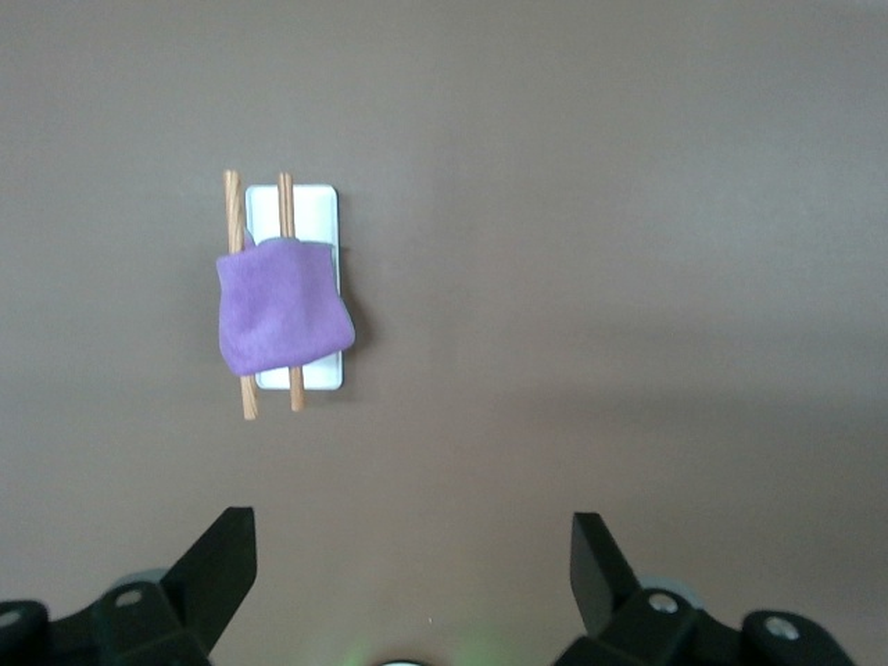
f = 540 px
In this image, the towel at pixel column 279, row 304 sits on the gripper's left.
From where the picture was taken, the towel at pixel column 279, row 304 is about 526 mm away.
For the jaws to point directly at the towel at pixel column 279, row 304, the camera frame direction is up.
